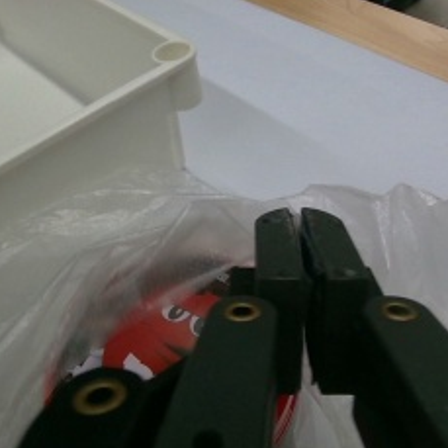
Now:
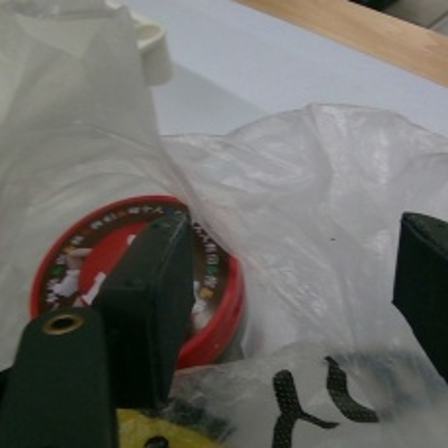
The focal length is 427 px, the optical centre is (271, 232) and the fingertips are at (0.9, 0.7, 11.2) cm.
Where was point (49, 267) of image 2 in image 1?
[68, 343]
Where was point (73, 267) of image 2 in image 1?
[97, 345]
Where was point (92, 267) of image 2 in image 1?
[120, 347]
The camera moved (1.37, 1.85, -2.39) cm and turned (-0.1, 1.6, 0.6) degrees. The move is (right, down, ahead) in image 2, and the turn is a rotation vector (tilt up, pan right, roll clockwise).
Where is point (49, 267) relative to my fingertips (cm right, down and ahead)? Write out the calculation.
Same point in image 1: (68, 343)
Lens distortion: small
With the camera's turn undone = (68, 343) rotated by (0.1, -1.6, -0.6) degrees = (54, 346)
Parallax in y = 346 - 267 = 79 px
Pixels from centre = 346 - 232 = 114 px
Depth = (focal length * move down - pixels from centre * move ahead) / parallax = (427 * 1.85 - 114 * (-2.39)) / 79 = (789.95 - (-272.46)) / 79 = 1062.41 / 79 = 13.4 cm
Right of the camera = (x - centre x) * depth / focal length = (49 - 271) * 13.4 / 427 = -7.0 cm
Down from the camera = (y - centre y) * depth / focal length = (267 - 232) * 13.4 / 427 = 1.1 cm
From the fingertips = (right, down, depth) - fingertips = (-7.0, 1.1, 13.4) - (0.9, 0.7, 11.2) = (-7.9, 0.4, 2.2) cm
Between the fingers? no
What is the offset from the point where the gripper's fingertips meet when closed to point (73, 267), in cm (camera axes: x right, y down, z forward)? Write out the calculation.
Same point in image 1: (97, 345)
Lens distortion: small
With the camera's turn undone = (97, 345) rotated by (0.1, -1.6, -0.6) degrees = (84, 347)
Parallax in y = 347 - 267 = 80 px
Pixels from centre = 347 - 232 = 115 px
Depth = (focal length * move down - pixels from centre * move ahead) / parallax = (427 * 1.85 - 115 * (-2.39)) / 80 = (789.95 - (-274.85)) / 80 = 1064.8 / 80 = 13.3 cm
Right of the camera = (x - centre x) * depth / focal length = (73 - 271) * 13.3 / 427 = -6.2 cm
Down from the camera = (y - centre y) * depth / focal length = (267 - 232) * 13.3 / 427 = 1.1 cm
From the fingertips = (right, down, depth) - fingertips = (-6.2, 1.1, 13.3) - (0.9, 0.7, 11.2) = (-7.1, 0.4, 2.1) cm
Between the fingers? no
